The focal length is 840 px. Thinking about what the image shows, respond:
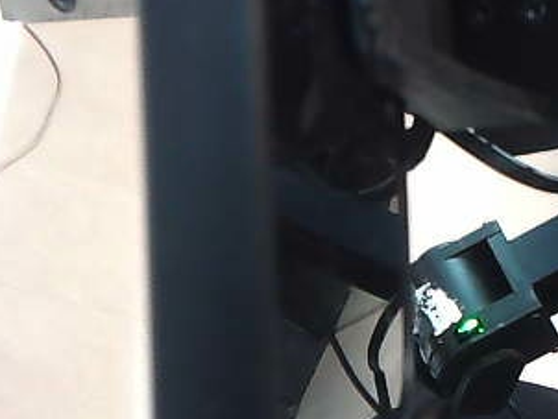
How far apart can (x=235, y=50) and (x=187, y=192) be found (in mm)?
12

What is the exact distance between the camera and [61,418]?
134.1cm

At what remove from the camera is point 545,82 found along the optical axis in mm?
160

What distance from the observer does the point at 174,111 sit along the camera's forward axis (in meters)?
0.069

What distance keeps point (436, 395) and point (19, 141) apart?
4.564 feet

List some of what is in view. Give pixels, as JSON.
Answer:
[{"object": "phone", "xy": [202, 222]}]

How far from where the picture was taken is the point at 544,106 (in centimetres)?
16.2

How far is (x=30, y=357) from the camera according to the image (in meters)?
1.391

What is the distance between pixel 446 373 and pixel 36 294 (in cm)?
113.2

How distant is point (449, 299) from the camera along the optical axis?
1.497 ft

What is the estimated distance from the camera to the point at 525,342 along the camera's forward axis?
1.463 ft

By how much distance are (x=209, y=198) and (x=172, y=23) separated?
1.4 cm

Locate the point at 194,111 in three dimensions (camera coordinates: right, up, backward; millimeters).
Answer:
(-6, 8, -68)

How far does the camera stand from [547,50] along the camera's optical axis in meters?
0.157

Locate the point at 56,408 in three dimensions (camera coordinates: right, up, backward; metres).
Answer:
(-0.330, -0.301, -1.348)
